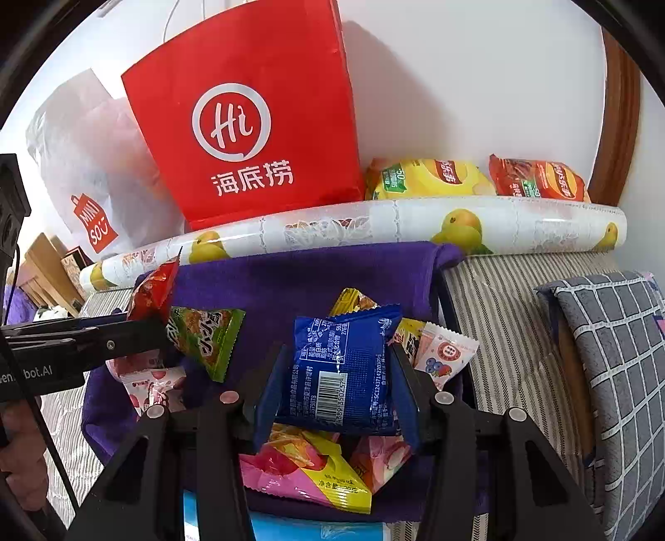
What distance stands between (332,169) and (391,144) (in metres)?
0.139

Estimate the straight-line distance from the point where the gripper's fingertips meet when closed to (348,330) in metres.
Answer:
0.021

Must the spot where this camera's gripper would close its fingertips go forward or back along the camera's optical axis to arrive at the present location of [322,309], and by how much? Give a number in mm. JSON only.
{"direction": "forward", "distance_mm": 94}

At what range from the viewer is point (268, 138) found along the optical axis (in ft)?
0.677

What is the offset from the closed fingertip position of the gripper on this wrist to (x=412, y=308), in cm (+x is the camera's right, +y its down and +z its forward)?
(5.6, -1.7, 6.2)

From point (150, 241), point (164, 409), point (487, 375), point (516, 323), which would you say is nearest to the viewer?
point (164, 409)

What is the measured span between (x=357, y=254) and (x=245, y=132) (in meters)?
0.157

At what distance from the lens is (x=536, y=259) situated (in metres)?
0.232

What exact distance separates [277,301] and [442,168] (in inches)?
9.66

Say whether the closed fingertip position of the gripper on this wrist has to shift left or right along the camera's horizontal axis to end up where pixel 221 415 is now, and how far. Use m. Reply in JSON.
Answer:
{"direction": "left", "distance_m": 0.037}

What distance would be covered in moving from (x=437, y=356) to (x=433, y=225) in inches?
4.65

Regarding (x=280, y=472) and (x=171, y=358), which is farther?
(x=171, y=358)

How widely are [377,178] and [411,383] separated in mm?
248

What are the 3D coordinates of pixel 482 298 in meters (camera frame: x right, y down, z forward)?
(0.135, 0.014, 0.214)

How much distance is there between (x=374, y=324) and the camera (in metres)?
0.116

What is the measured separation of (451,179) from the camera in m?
0.266

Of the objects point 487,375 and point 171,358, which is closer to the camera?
point 487,375

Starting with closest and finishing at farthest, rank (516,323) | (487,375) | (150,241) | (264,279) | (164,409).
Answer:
(164,409) → (487,375) → (516,323) → (264,279) → (150,241)

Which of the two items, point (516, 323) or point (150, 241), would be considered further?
point (150, 241)

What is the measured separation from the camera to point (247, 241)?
23.1 cm

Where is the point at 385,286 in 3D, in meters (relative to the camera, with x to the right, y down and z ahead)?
(0.041, 0.003, 0.218)

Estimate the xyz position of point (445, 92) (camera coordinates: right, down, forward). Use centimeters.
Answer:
(14.1, -25.1, 24.6)

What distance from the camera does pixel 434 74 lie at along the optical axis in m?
0.229

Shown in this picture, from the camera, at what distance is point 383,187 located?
0.267 metres

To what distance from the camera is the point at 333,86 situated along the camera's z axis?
0.170 meters

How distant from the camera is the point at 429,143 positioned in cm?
30.5

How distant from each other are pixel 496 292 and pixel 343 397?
19.4 cm
